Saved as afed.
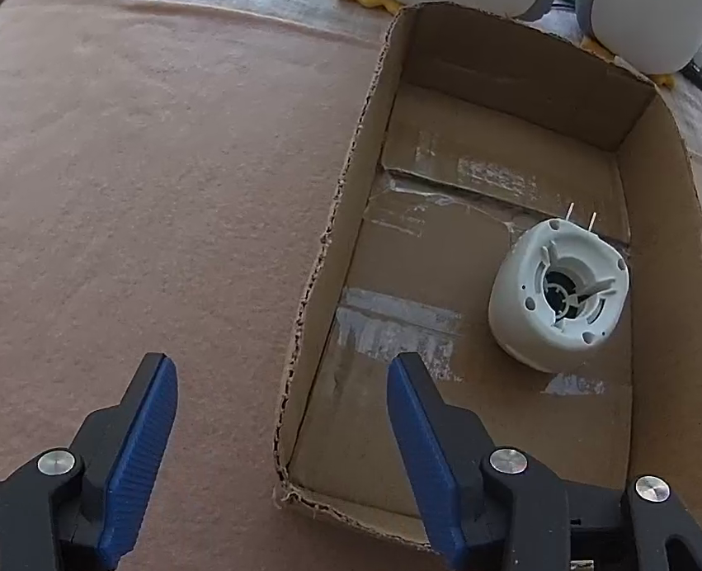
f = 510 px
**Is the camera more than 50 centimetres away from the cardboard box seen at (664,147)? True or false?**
False.

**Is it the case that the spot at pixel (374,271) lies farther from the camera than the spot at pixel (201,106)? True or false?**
False.

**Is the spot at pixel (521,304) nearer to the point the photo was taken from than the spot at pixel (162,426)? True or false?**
False.

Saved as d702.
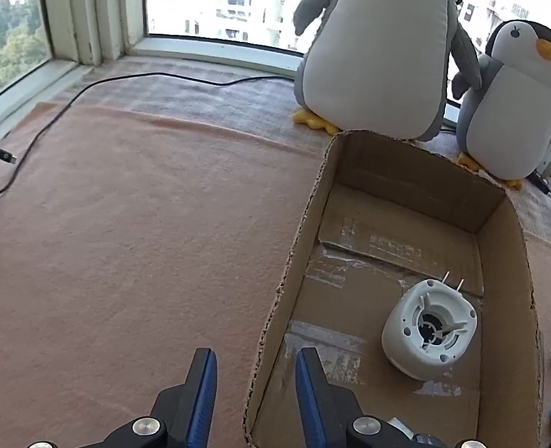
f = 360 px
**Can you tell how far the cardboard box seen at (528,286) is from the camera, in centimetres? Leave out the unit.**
20.9

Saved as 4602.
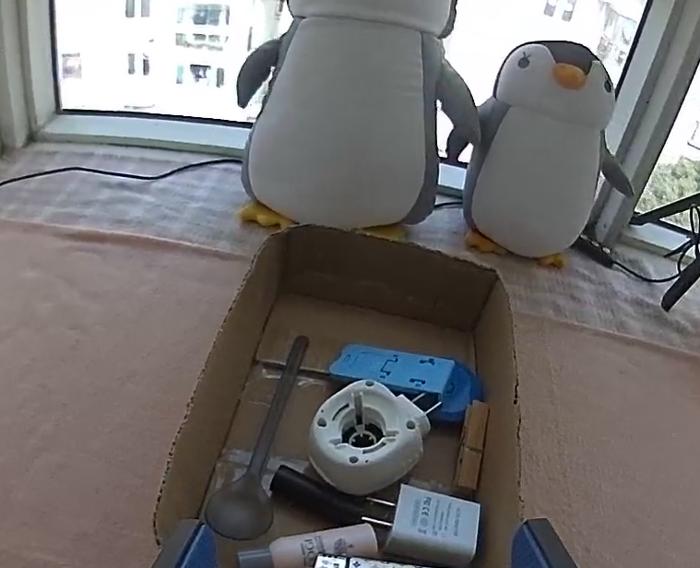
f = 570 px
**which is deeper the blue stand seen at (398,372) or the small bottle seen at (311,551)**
blue stand

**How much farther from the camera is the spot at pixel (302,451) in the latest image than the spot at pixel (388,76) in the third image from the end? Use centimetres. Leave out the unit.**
8.2

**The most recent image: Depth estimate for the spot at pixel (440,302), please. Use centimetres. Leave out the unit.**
42.3

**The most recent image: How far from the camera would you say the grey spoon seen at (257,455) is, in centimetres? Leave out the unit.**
31.1

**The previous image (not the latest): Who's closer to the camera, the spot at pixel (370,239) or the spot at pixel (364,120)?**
spot at pixel (370,239)

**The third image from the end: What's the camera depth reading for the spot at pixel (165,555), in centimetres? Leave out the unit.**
16.4

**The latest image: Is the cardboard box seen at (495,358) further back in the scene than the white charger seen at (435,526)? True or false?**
True.

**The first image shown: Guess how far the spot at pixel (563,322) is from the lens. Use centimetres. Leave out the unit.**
18.5

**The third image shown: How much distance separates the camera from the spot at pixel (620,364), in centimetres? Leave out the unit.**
44.0

